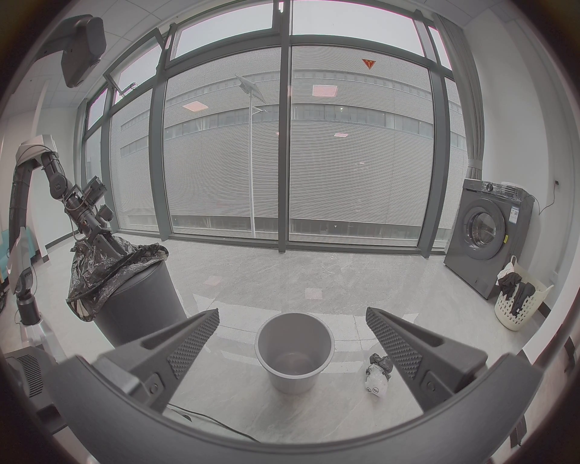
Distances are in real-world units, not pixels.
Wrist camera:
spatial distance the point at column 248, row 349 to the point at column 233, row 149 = 5 feet
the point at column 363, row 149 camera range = 4 feet
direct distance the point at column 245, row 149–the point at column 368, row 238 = 5 feet
